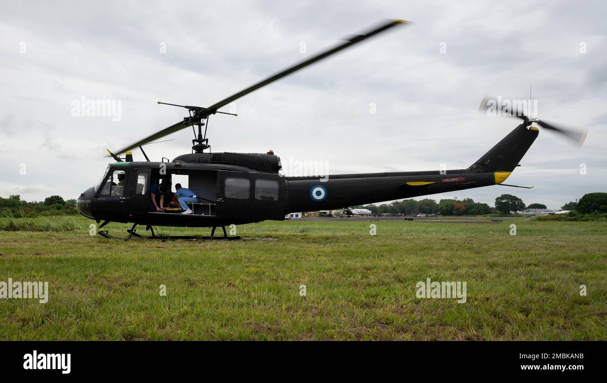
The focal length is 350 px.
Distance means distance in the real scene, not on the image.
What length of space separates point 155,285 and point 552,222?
36313 millimetres

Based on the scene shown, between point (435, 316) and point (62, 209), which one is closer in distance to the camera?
point (435, 316)

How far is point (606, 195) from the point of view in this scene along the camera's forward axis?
46.3 m

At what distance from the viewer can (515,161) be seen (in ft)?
42.1

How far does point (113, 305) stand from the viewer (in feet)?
13.5

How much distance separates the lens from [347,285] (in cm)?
519

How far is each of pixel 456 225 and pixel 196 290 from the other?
86.3 feet

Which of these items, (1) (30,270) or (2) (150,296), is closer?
(2) (150,296)

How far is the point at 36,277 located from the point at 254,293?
3.65m

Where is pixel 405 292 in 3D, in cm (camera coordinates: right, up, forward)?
(138, -136, 470)

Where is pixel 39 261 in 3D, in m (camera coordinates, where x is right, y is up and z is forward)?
(-5.15, -1.37, 6.84)

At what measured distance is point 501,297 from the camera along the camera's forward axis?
4.45 metres

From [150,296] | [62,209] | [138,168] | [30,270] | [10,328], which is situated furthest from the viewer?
[62,209]

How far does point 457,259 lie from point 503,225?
23.3m

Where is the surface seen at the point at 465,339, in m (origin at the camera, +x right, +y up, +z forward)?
(1.53, -1.41, 3.32)

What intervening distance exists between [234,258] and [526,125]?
453 inches

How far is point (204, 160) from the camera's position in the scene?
12.4 m

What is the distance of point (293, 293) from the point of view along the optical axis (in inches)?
181

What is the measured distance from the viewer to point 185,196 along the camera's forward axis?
1256cm

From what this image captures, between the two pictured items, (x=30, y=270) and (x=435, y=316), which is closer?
(x=435, y=316)

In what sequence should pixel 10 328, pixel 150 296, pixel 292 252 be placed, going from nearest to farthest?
pixel 10 328, pixel 150 296, pixel 292 252

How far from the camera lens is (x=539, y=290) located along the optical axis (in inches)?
194

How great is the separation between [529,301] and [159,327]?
432 cm
